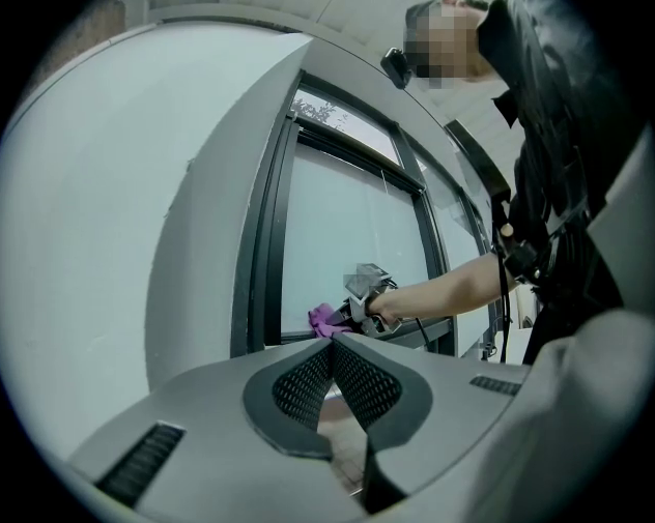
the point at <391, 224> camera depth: 71.4 cm.
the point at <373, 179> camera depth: 75.4 cm.
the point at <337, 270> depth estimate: 50.9 cm.
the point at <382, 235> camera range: 66.2 cm.
